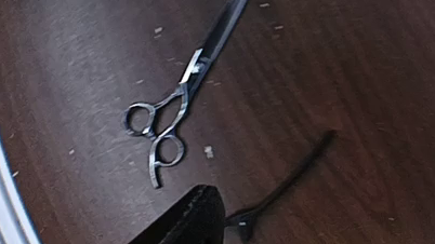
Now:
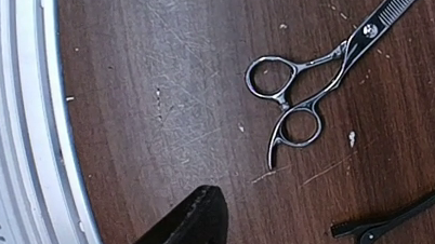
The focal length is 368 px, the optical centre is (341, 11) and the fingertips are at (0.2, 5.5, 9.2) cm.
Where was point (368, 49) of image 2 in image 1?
[201, 82]
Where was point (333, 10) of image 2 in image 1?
[172, 60]
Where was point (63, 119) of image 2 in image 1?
[14, 192]
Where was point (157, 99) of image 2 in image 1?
[72, 157]
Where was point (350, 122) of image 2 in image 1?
[203, 139]
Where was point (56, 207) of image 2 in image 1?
out of view
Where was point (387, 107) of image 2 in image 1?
[228, 121]
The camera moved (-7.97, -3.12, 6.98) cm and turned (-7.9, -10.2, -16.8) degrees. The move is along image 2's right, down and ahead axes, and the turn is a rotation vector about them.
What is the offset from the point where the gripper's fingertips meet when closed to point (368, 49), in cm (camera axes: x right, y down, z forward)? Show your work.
Same point in image 1: (201, 82)
Lens distortion: too large to triangulate
Depth by eye: about 21.3 cm
Right of the camera = (x - centre x) * depth / focal length = (368 - 341) * 21.3 / 368 = 1.6 cm
Down from the camera = (y - centre y) * depth / focal length = (49 - 11) * 21.3 / 368 = 2.2 cm
Offset = (right, down, depth) - fingertips = (1.6, 2.2, 21.3) - (0.2, 5.5, 9.2) = (1.4, -3.3, 12.1) cm
Is that point where the fingertips would close? no
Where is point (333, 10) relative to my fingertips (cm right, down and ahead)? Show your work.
Same point in image 1: (172, 60)
Lens distortion: too large to triangulate
Depth by eye: about 21.4 cm
Right of the camera = (x - centre x) * depth / focal length = (333 - 341) * 21.4 / 368 = -0.5 cm
Down from the camera = (y - centre y) * depth / focal length = (10 - 11) * 21.4 / 368 = -0.1 cm
Offset = (right, down, depth) - fingertips = (-0.5, -0.1, 21.4) - (0.2, 5.5, 9.2) = (-0.7, -5.6, 12.2) cm
Is that point where the fingertips would close? no
